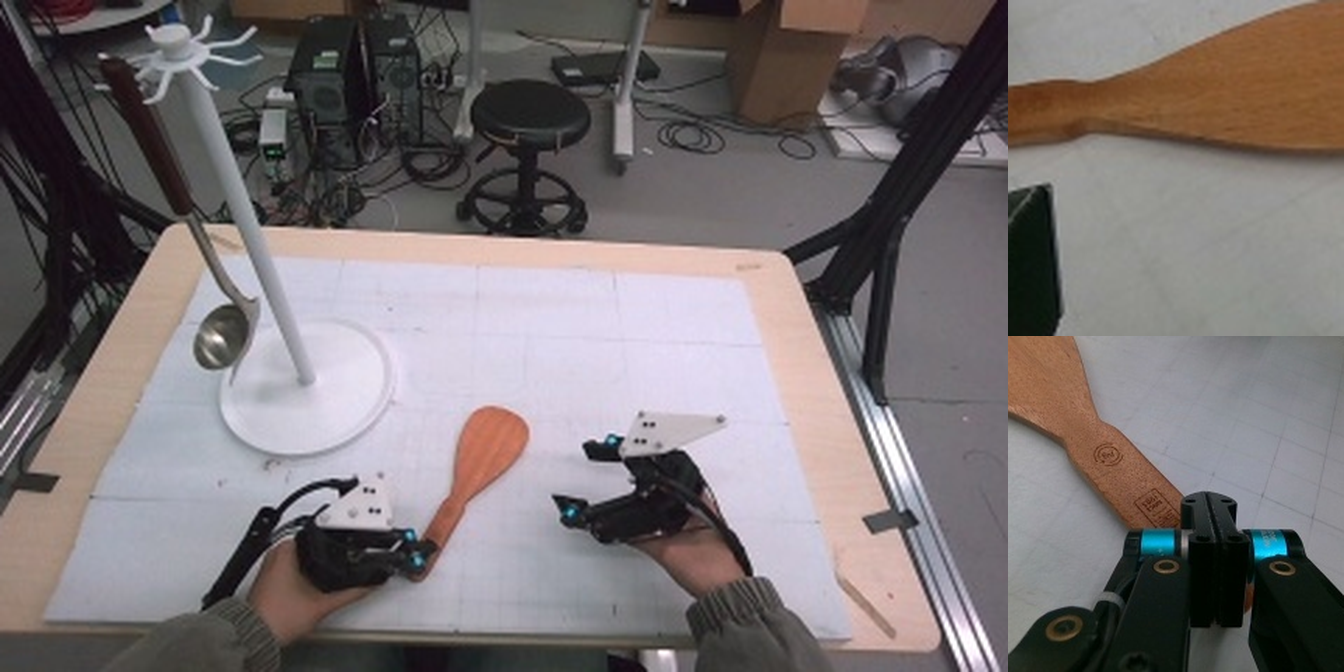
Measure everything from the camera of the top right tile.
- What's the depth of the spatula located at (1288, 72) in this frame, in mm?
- 211 mm
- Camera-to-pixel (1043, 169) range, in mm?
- 208 mm
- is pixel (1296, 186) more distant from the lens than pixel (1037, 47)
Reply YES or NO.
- NO
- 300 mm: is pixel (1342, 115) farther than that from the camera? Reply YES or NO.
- NO
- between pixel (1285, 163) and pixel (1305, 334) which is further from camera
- pixel (1285, 163)
